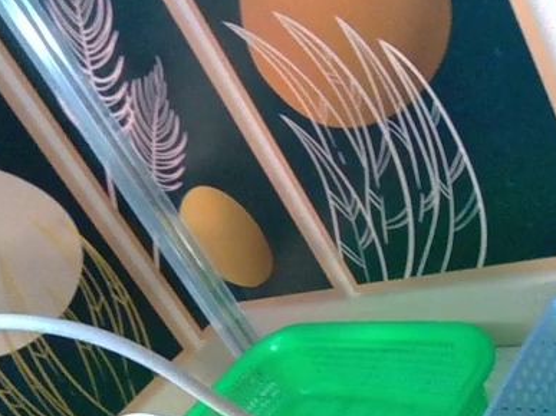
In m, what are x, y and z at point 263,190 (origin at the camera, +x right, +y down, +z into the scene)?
(-0.019, -0.023, 0.760)

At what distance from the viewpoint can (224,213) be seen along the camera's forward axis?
2.735 feet

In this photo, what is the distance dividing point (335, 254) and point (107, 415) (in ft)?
1.313

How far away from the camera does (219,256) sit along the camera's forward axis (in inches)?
35.36

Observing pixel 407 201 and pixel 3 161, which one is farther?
pixel 3 161

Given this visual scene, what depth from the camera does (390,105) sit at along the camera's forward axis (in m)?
0.589

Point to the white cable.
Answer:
[23,332]

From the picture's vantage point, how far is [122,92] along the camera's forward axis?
81.9 cm

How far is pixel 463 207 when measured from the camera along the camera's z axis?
60.1cm

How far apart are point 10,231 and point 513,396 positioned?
644mm

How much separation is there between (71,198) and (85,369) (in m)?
0.247

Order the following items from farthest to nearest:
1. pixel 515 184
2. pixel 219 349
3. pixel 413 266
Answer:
pixel 219 349, pixel 413 266, pixel 515 184

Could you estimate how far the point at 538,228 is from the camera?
1.851ft

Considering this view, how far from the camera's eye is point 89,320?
2.630ft

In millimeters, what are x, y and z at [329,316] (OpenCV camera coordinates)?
(76, 159, 821)

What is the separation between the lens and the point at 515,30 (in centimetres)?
48.7

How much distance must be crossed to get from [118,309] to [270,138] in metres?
0.353

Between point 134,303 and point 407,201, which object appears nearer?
point 407,201
